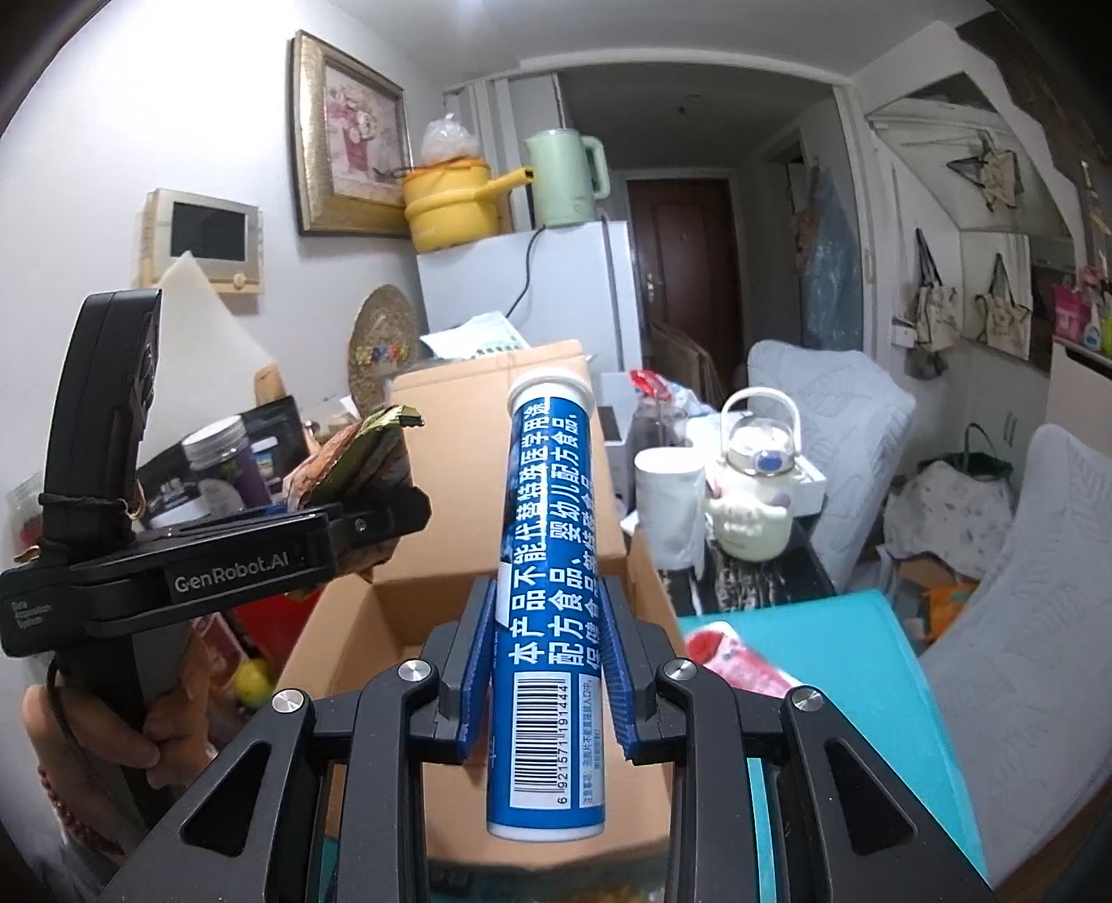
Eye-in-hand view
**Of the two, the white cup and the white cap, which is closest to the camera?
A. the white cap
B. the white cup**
A

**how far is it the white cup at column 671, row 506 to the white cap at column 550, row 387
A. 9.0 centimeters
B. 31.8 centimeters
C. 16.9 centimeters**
B

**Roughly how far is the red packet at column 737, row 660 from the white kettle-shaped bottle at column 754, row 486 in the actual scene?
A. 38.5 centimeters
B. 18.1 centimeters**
B

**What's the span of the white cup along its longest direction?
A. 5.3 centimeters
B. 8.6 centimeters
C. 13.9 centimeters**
C

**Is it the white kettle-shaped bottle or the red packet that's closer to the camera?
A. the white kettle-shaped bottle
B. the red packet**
B

